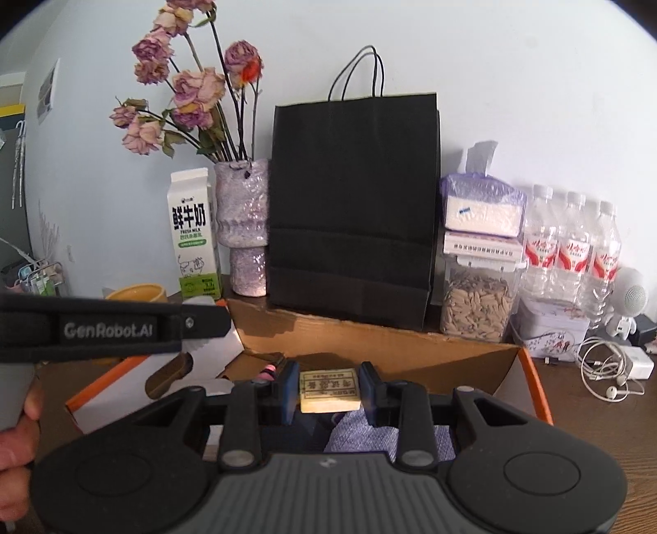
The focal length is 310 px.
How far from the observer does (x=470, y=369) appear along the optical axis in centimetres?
26.8

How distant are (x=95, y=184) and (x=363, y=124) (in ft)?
3.445

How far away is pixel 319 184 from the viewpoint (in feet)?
1.371

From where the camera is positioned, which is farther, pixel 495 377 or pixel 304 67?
pixel 304 67

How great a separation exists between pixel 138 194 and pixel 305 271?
0.642 m

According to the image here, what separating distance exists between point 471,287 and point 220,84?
0.457 m

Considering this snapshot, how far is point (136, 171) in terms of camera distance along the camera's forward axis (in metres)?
0.713

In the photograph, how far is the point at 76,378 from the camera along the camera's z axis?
0.939 ft

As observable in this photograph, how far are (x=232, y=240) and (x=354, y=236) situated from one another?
20.8 centimetres

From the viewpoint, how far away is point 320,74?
0.438 m

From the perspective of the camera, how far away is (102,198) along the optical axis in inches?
32.84

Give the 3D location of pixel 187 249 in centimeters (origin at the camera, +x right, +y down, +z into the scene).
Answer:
(-24.1, -8.0, 47.8)

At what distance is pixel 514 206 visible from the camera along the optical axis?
0.990ft

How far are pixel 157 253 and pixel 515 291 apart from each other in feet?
2.831

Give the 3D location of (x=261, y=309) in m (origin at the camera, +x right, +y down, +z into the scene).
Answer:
(-0.075, 0.014, 0.333)

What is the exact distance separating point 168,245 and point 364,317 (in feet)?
1.958

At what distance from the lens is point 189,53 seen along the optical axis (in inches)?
19.23

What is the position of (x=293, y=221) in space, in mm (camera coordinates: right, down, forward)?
(-54, -114, 452)

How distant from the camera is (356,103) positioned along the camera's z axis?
36.1cm

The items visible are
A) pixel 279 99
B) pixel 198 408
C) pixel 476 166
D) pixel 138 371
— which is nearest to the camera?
pixel 198 408

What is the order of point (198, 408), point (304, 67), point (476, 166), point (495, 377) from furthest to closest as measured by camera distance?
1. point (304, 67)
2. point (476, 166)
3. point (495, 377)
4. point (198, 408)

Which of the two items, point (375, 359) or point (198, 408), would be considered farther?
point (375, 359)
